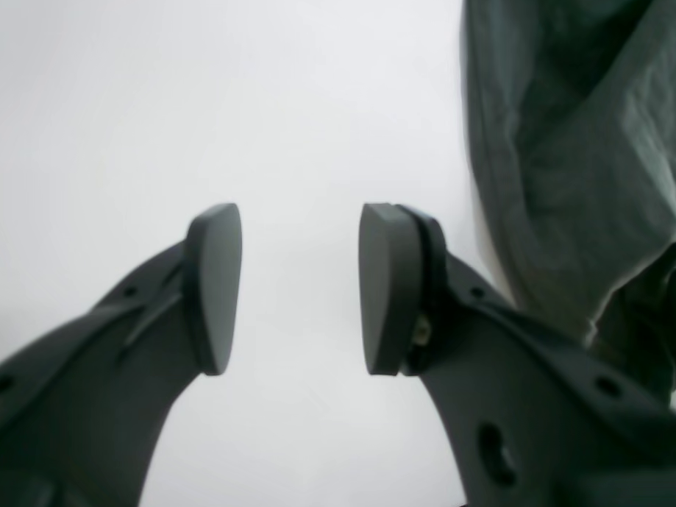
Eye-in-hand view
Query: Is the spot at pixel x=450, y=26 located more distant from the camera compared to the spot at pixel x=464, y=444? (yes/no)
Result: Yes.
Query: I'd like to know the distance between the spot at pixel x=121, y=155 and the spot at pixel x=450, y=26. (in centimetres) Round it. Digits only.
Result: 20
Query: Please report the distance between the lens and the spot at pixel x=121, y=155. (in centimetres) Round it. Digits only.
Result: 20
